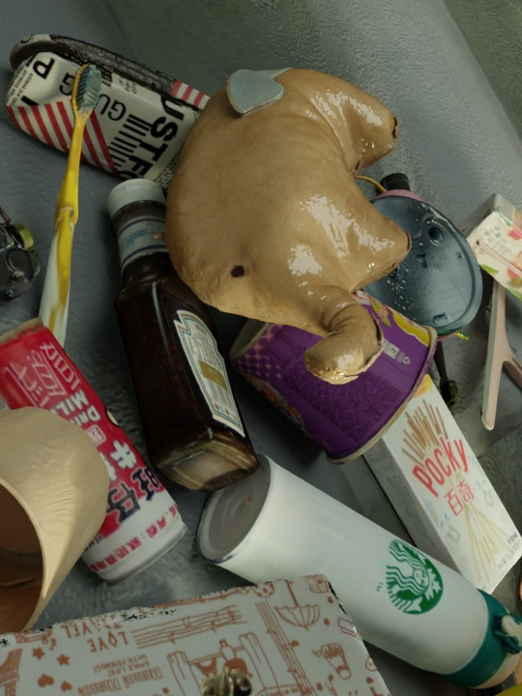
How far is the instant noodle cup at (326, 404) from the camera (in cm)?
57.3
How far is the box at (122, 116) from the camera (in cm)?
57.3
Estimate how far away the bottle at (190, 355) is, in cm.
51.2
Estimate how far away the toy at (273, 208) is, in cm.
50.2
